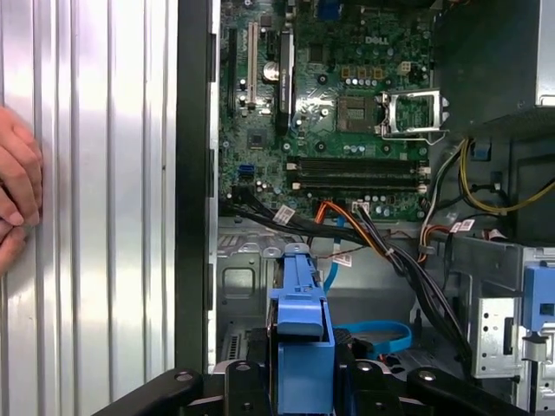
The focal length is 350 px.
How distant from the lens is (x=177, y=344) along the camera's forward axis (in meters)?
0.225

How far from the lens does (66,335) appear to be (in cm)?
39.2

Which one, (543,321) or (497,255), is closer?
(543,321)

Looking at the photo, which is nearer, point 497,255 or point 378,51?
point 497,255

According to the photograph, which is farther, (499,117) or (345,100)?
(345,100)

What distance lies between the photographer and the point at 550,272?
24.6cm

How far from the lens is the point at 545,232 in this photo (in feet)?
1.164

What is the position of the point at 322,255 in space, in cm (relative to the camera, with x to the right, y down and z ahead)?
(4.6, 4.3, 34.3)

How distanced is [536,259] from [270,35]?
324 mm

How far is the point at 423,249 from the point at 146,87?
14.10 inches

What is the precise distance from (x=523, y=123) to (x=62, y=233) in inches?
19.07

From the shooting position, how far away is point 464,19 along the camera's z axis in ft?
1.126

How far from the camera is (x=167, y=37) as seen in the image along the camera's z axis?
0.389 m

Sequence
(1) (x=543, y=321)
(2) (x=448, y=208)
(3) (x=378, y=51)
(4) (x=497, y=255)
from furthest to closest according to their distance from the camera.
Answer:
(2) (x=448, y=208), (3) (x=378, y=51), (4) (x=497, y=255), (1) (x=543, y=321)

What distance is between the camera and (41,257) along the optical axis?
1.278ft

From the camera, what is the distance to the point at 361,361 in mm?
120

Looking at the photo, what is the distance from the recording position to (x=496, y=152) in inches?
16.13

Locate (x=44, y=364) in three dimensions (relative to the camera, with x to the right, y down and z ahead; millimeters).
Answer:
(-266, 176, 392)

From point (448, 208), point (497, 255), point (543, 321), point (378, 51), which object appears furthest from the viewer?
point (448, 208)

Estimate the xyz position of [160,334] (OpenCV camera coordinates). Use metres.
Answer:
(-0.133, 0.143, 0.399)

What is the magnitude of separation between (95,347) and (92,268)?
0.303ft

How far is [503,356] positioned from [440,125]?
9.15 inches

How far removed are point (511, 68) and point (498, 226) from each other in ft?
0.627
